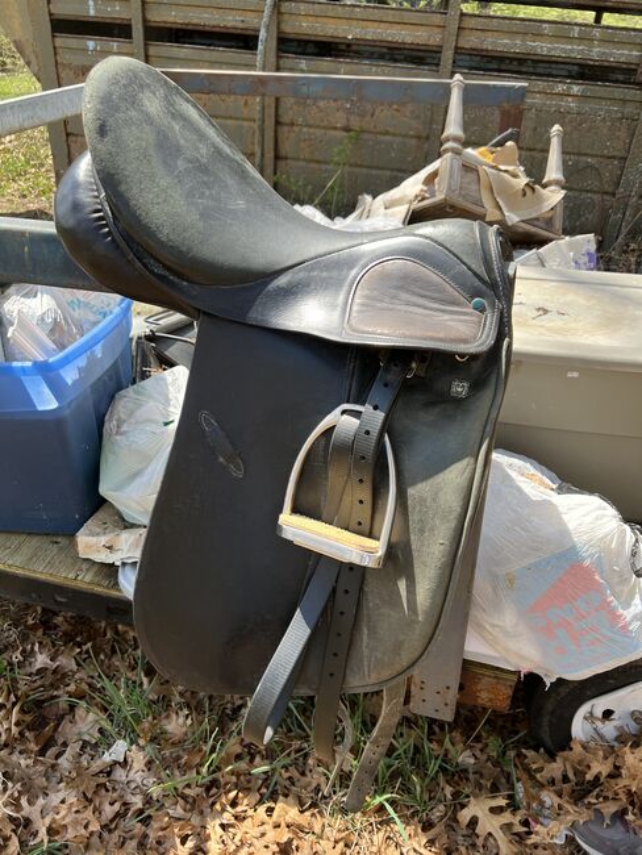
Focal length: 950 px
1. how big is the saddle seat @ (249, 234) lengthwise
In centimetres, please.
I'd guess 44.7cm.
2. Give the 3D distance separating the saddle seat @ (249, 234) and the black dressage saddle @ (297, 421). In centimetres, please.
Roughly 19.8cm in a straight line.
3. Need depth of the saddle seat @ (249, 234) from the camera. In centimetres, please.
Depth: 95.5cm.
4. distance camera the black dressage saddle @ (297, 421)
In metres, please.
That's 0.923m.
